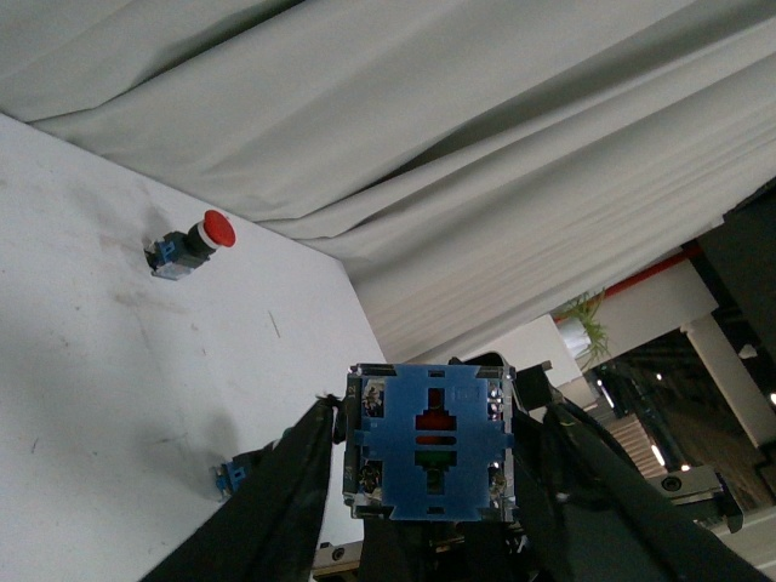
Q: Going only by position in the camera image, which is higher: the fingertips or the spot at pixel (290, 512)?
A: The fingertips
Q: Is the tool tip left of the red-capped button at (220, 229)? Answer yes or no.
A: No
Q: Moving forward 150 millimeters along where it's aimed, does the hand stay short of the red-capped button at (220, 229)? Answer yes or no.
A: Yes
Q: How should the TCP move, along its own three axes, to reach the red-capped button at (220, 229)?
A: 163 millimeters left, 98 millimeters down, 337 millimeters forward
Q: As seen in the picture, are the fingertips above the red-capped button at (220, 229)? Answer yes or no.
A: No
